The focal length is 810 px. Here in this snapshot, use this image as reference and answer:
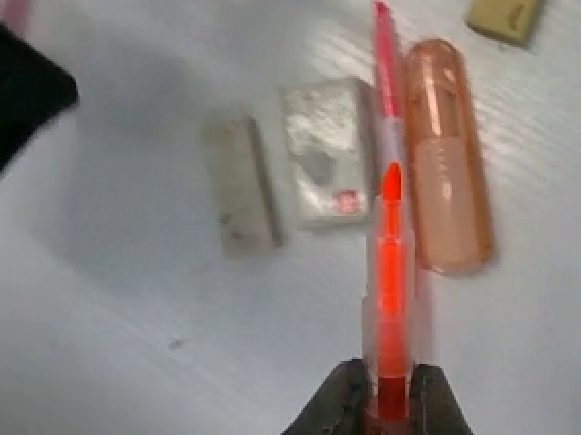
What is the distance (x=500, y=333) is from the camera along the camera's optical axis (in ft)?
0.947

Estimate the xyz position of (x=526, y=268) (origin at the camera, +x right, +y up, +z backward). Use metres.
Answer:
(0.086, -0.018, -0.285)

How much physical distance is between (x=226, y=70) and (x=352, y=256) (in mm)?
90

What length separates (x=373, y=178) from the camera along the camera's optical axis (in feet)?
0.974

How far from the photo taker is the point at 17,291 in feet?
1.197

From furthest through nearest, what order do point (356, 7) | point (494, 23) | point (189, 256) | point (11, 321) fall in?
1. point (11, 321)
2. point (189, 256)
3. point (356, 7)
4. point (494, 23)

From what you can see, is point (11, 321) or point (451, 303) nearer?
point (451, 303)

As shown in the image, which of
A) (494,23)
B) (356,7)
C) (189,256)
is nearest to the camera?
(494,23)

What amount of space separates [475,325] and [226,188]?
0.356 feet

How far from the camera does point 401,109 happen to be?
298 mm

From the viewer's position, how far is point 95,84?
35.1cm

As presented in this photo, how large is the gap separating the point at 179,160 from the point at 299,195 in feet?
0.201

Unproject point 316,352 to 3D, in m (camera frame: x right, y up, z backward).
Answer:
(0.010, -0.053, -0.315)

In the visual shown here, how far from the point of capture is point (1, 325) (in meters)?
0.368

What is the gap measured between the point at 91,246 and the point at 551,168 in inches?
7.53

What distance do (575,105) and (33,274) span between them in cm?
23.5

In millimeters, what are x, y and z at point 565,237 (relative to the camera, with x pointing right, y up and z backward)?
(99, -7, -280)

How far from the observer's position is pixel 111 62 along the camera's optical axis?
0.349 meters

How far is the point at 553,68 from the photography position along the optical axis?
0.929ft

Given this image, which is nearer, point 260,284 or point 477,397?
point 477,397

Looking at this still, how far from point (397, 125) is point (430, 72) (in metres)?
0.023

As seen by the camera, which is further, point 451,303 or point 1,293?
point 1,293

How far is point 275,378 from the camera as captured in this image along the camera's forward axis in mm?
321
